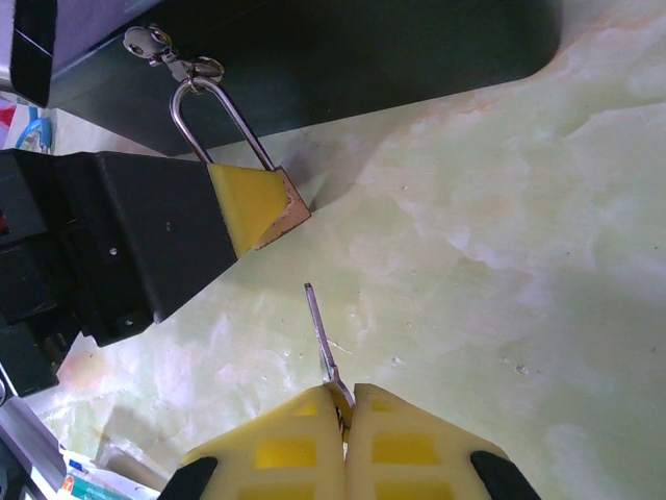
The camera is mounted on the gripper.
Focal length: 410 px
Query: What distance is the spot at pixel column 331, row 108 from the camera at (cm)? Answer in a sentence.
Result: From the lens, the spot at pixel column 331, row 108 is about 17.9 centimetres away.
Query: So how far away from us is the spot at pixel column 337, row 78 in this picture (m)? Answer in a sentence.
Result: The estimated depth of the spot at pixel column 337, row 78 from the camera is 0.155 metres.
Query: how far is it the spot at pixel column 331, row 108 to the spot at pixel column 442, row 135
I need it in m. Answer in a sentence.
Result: The distance separating the spot at pixel column 331, row 108 and the spot at pixel column 442, row 135 is roughly 0.052 metres.
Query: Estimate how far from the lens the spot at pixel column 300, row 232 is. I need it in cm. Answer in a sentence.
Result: The distance between the lens and the spot at pixel column 300, row 232 is 18.8 centimetres.
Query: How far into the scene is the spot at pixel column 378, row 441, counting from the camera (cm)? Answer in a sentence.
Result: The z-distance from the camera to the spot at pixel column 378, row 441 is 7.0 centimetres.
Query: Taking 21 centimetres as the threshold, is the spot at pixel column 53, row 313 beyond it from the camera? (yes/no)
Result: no
